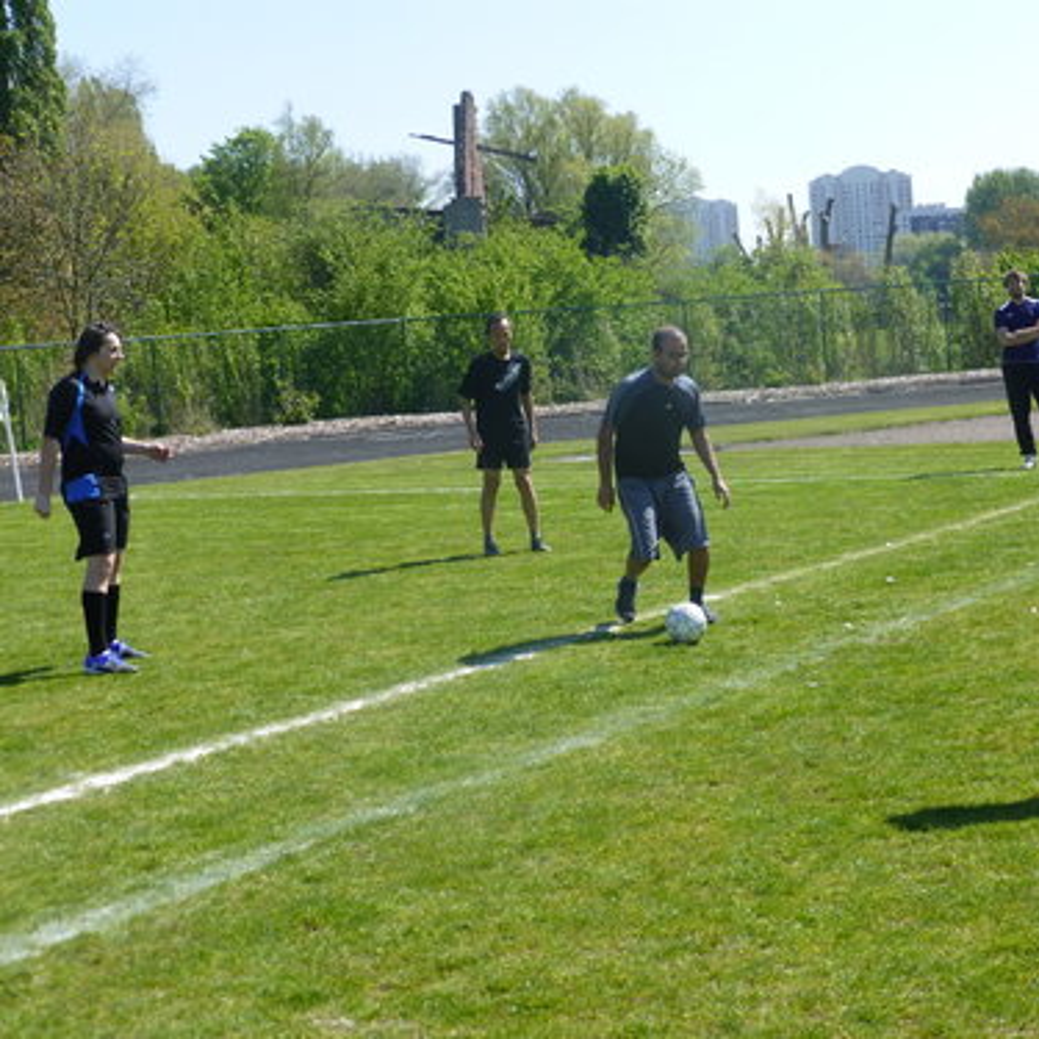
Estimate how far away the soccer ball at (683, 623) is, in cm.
973.4
